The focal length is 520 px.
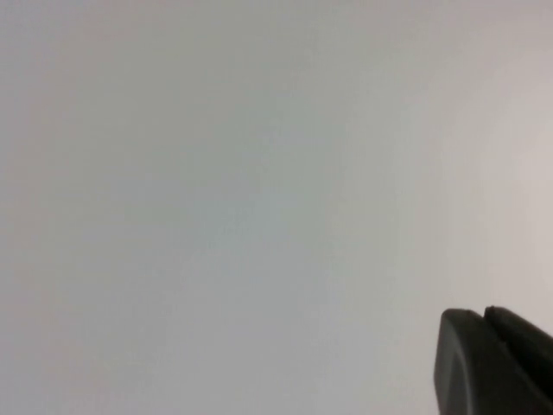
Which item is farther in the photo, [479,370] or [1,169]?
[1,169]

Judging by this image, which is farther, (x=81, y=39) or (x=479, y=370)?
(x=81, y=39)

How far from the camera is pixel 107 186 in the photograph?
0.424 metres

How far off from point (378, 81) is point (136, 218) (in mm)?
227

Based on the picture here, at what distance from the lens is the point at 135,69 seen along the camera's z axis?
417 mm

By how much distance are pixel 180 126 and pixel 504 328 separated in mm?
356

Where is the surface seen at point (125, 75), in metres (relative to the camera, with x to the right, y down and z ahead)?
(-0.120, -0.108, 0.416)

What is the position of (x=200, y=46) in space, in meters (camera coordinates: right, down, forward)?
(-0.061, -0.132, 0.419)

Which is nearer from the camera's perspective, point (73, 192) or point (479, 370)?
point (479, 370)

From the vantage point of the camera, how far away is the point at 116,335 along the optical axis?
43.1 centimetres

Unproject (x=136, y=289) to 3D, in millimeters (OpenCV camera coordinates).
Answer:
(-116, 62, 431)

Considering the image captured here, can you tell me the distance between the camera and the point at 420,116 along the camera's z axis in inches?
17.33

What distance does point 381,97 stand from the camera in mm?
436

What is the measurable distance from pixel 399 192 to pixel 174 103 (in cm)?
20.0

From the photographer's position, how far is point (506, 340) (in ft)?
0.321

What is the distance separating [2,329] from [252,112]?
266 millimetres

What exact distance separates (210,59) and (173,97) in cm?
4.2

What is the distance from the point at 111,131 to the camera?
1.377 feet

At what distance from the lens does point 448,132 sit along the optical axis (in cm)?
44.4

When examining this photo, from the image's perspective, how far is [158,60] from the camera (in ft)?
1.369
